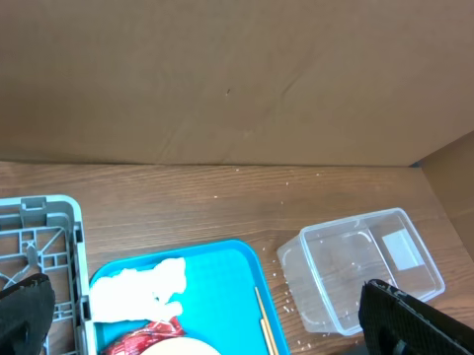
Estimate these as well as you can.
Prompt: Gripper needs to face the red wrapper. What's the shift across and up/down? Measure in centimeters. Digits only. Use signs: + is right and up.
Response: (-7.3, -34.0)

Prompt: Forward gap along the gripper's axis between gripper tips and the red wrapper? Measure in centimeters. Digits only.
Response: 24.9

